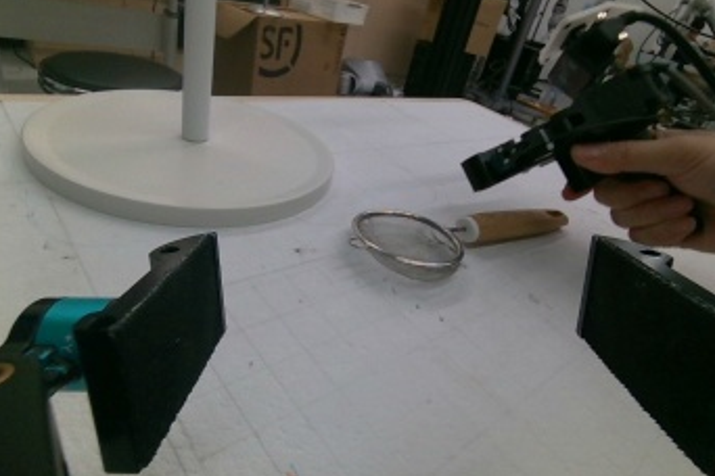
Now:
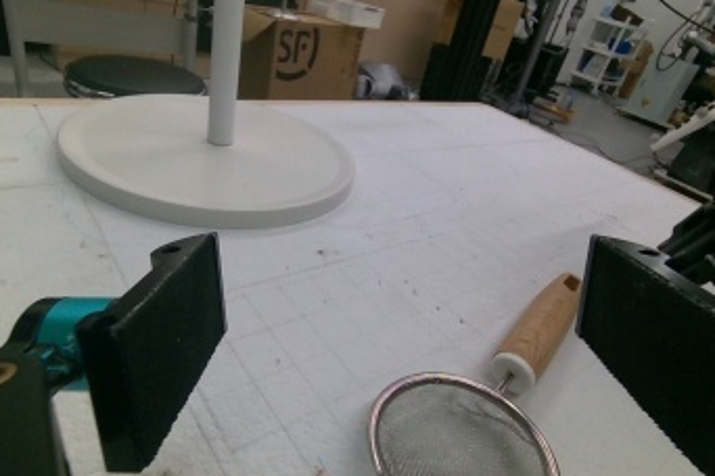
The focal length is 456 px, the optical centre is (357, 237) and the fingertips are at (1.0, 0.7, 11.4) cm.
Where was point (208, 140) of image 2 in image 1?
[181, 137]
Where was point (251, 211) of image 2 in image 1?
[226, 209]
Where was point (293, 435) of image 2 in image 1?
[265, 441]
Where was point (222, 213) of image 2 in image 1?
[196, 212]
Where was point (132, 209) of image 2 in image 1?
[101, 209]
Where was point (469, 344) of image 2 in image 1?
[449, 343]
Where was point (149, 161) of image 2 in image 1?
[119, 159]
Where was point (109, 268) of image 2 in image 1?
[74, 270]
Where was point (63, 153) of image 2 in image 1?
[28, 151]
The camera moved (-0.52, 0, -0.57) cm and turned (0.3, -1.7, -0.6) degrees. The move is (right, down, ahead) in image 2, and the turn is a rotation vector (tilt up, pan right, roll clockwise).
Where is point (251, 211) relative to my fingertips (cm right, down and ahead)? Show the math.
In image 1: (226, 209)
Lens distortion: small, but the shift is too small to rely on once the turn is undone
Estimated depth ≈ 27.1 cm
Right of the camera = (x − centre x) × depth / focal length = (251 − 357) × 27.1 / 456 = -6.3 cm
Down from the camera = (y − centre y) × depth / focal length = (211 − 237) × 27.1 / 456 = -1.5 cm
From the fingertips = (right, down, depth) − fingertips = (-6.3, -1.5, 27.1) − (1.0, 0.7, 11.4) = (-7.3, -2.2, 15.7) cm
Between the fingers? no
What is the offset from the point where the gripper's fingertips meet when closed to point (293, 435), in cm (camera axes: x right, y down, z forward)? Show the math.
In image 1: (265, 441)
Lens distortion: small
Without the rotation = (265, 441) rotated by (-0.3, 1.7, 0.6) degrees = (277, 442)
Shift in x = 277 − 293 = -16 px
Pixels from centre = 277 − 357 = -80 px
Depth = (focal length × move right − pixels from centre × move ahead) / shift = (456 × (-0.52) − (-80) × (-0.57)) / (-16) = (-237.12 − 45.6) / (-16) = -282.72 / (-16) = 17.7 cm
Right of the camera = (x − centre x) × depth / focal length = (293 − 357) × 17.7 / 456 = -2.5 cm
Down from the camera = (y − centre y) × depth / focal length = (435 − 237) × 17.7 / 456 = 7.7 cm
From the fingertips = (right, down, depth) − fingertips = (-2.5, 7.7, 17.7) − (1.0, 0.7, 11.4) = (-3.5, 7.0, 6.3) cm
Between the fingers? no
